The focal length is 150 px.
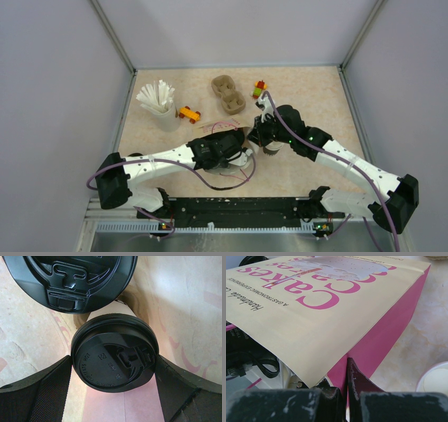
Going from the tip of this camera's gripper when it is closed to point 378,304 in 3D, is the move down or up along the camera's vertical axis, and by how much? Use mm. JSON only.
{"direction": "up", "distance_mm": 56}

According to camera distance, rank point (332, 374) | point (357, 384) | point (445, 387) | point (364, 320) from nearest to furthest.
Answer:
1. point (357, 384)
2. point (332, 374)
3. point (364, 320)
4. point (445, 387)

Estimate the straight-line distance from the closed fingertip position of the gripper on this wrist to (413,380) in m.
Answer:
0.21

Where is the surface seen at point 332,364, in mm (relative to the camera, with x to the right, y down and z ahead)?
(-3, 18, 105)

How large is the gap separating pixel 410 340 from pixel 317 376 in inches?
10.40

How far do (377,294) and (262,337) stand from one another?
0.12 metres

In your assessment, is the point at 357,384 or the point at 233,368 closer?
the point at 357,384

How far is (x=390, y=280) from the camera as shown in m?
0.19

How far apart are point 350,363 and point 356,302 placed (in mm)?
65

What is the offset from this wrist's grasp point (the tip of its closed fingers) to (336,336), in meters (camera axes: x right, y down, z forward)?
(-0.011, -0.023, -0.031)

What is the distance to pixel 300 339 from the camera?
0.11m

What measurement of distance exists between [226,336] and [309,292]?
99mm

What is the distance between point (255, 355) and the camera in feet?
0.61

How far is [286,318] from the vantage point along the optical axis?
13.1 centimetres

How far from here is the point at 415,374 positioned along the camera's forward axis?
0.29 meters

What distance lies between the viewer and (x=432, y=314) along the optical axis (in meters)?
0.29

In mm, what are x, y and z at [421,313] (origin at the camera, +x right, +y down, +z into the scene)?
(175, -54, 297)

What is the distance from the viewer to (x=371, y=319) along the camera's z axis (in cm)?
13.6

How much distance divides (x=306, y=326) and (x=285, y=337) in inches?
0.74

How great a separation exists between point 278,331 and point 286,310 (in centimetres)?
2.9

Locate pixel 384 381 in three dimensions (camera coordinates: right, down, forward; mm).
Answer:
(103, 93, 318)

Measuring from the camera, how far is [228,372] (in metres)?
0.17

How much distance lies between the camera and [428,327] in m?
0.29

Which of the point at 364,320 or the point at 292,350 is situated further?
the point at 364,320

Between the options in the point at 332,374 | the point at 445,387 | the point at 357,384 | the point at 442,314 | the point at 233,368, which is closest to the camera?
the point at 357,384

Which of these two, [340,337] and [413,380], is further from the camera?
[413,380]

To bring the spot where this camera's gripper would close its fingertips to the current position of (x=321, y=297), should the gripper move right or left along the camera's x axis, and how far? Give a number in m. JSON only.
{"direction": "left", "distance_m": 0.026}
